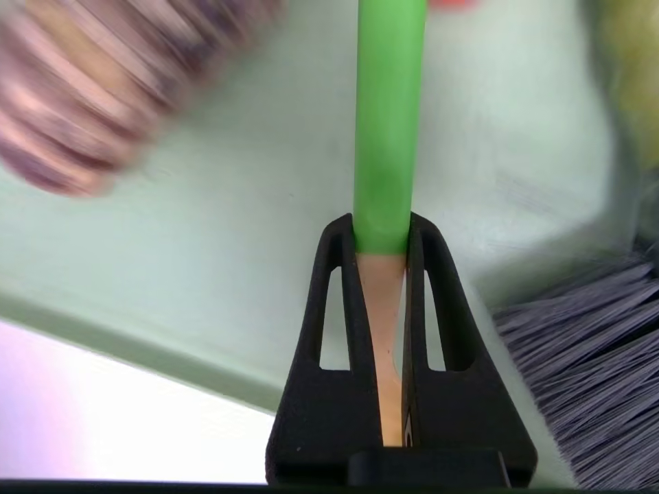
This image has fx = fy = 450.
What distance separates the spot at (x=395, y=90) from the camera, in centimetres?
10.5
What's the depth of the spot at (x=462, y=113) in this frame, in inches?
6.9
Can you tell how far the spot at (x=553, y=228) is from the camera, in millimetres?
184
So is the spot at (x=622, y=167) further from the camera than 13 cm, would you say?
Yes
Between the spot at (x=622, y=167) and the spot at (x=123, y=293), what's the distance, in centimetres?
22.4
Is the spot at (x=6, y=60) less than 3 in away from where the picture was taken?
No
